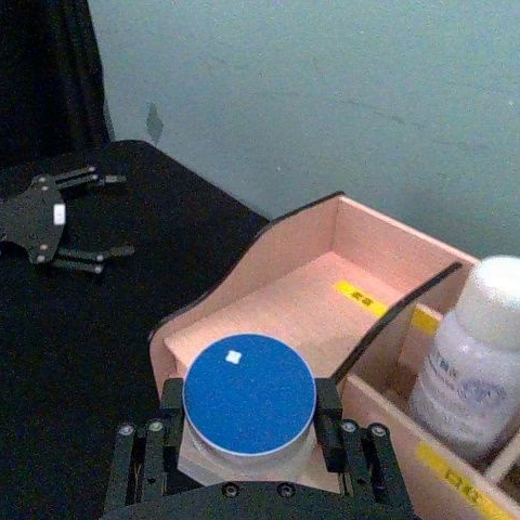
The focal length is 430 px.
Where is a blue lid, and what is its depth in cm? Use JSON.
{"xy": [249, 392], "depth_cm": 15.0}
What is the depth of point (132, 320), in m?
0.434
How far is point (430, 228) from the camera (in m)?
0.387
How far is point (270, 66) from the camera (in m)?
0.480
